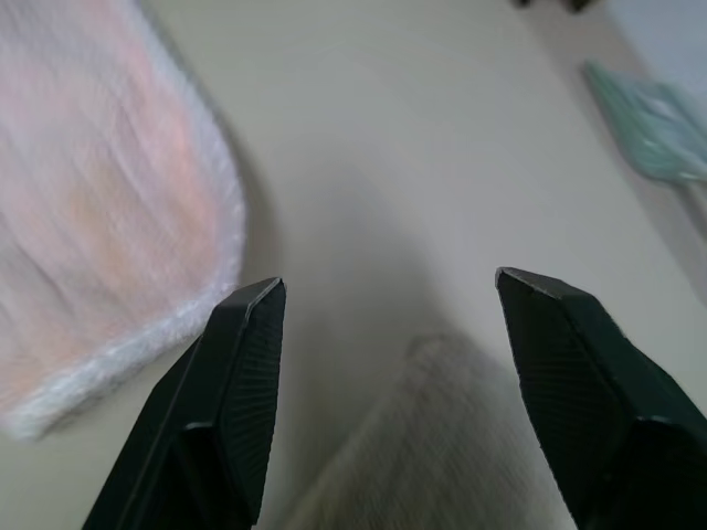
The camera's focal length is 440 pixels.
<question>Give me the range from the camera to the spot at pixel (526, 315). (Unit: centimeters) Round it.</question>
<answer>9 centimeters</answer>
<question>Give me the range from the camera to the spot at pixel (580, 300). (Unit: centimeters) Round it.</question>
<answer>7 centimeters</answer>
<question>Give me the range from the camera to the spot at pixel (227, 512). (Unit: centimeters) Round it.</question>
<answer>7 centimeters</answer>
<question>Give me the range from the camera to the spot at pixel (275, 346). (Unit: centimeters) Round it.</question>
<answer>9 centimeters</answer>
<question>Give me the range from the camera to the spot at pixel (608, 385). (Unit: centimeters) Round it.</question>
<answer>6 centimeters</answer>
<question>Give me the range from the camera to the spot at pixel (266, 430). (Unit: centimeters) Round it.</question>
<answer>8 centimeters</answer>
